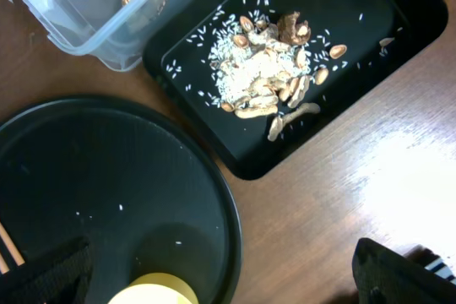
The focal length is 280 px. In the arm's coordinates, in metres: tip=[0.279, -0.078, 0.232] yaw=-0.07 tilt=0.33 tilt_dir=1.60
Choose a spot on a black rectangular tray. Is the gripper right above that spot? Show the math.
Black rectangular tray: at (410, 20)
Going straight down, the gripper lands at: (228, 163)
Gap right in the image ≈ 0.198 m
Gap up in the image ≈ 0.160 m
Image right, in the arm's axes = (cos(yaw), sin(yaw)) = (cos(-0.07), sin(-0.07)) = (0.998, -0.070)
Image up, in the arm's axes = (-sin(yaw), cos(yaw)) = (0.070, 0.998)
Move = gap right · image right + gap up · image up = 0.198 · (0.998, -0.070) + 0.160 · (0.070, 0.998) = (0.209, 0.146) m
Target = tip + move = (0.279, -0.078) + (0.209, 0.146) = (0.488, 0.068) m
Distance to move = √(0.209² + 0.146²) = 0.255 m
Lined up (within 0.02 m)? 0.255 ≥ 0.02, so no
